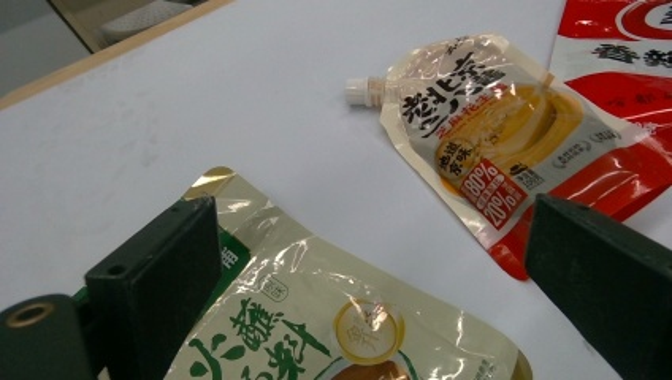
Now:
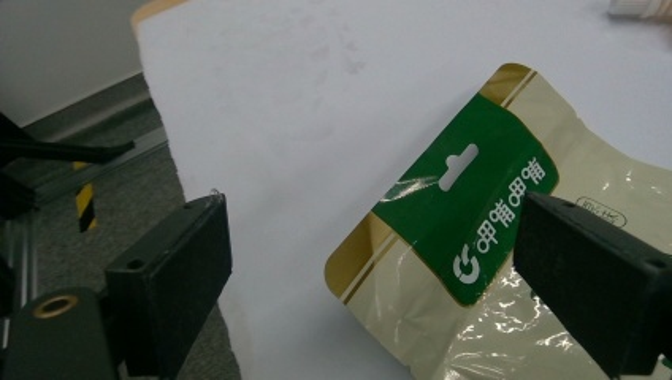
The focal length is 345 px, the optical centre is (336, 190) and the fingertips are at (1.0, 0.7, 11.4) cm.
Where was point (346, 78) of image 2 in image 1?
[139, 171]
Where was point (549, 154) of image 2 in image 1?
[241, 241]
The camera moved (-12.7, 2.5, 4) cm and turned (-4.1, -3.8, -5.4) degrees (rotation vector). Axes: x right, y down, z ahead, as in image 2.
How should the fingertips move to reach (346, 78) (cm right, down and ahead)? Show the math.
Match in image 1: (139, 171)
Lens distortion: small
Corrected for the turn = (139, 171) rotated by (4.1, 3.8, 5.4) degrees = (170, 130)
Disparity in x = 170 − 346 = -176 px
Pixels from centre = 170 − 336 = -166 px
Depth = (focal length × move right − pixels from centre × move ahead) / disparity = (345 × (-12.7) − (-166) × 4) / (-176) = (-4381.5 − (-664)) / (-176) = -3717.5 / (-176) = 21.1 cm
Right of the camera = (x − centre x) × depth / focal length = (346 − 336) × 21.1 / 345 = 0.6 cm
Down from the camera = (y − centre y) × depth / focal length = (78 − 190) × 21.1 / 345 = -6.8 cm
From the fingertips = (right, down, depth) − fingertips = (0.6, -6.8, 21.1) − (1.0, 0.7, 11.4) = (-0.4, -7.5, 9.7) cm
Would closing now pinch that exact spot? no
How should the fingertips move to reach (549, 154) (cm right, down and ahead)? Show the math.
Match in image 1: (241, 241)
Lens distortion: small
Corrected for the turn = (241, 241) rotated by (4.1, 3.8, 5.4) degrees = (263, 208)
Disparity in x = 263 − 549 = -286 px
Pixels from centre = 263 − 336 = -73 px
Depth = (focal length × move right − pixels from centre × move ahead) / disparity = (345 × (-12.7) − (-73) × 4) / (-286) = (-4381.5 − (-292)) / (-286) = -4089.5 / (-286) = 14.3 cm
Right of the camera = (x − centre x) × depth / focal length = (549 − 336) × 14.3 / 345 = 8.8 cm
Down from the camera = (y − centre y) × depth / focal length = (154 − 190) × 14.3 / 345 = -1.5 cm
From the fingertips = (right, down, depth) − fingertips = (8.8, -1.5, 14.3) − (1.0, 0.7, 11.4) = (7.8, -2.2, 2.9) cm
Would closing now pinch that exact spot? no
